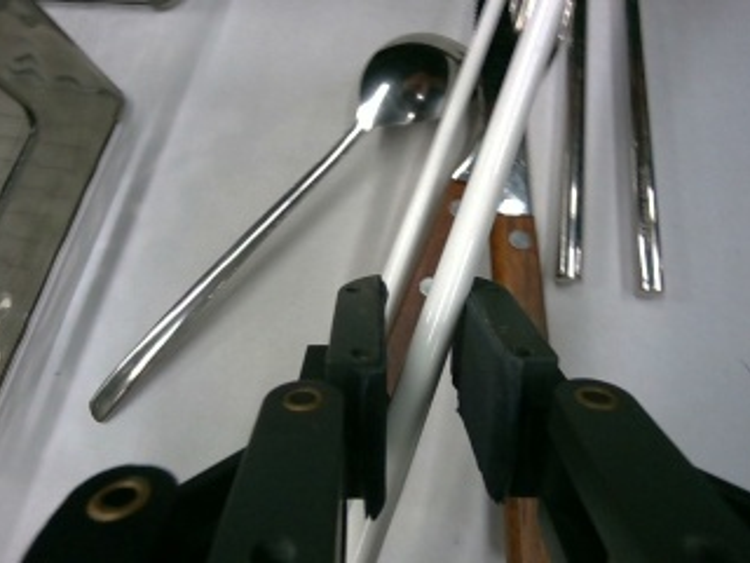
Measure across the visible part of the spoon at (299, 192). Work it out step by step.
Real span: about 17.3 cm
Edges: (90, 402), (446, 45)
Apparent span = sqrt((446 - 90)^2 + (402 - 45)^2) = 504 px
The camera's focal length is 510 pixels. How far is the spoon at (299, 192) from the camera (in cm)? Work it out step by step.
Depth = focal length * real span / apparent span = 510 * 17.3 / 504 = 17.5 cm
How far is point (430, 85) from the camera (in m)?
0.174
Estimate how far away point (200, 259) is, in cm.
18.0
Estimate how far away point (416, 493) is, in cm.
14.4
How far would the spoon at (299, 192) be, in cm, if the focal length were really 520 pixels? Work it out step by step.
Depth = focal length * real span / apparent span = 520 * 17.3 / 504 = 17.8 cm
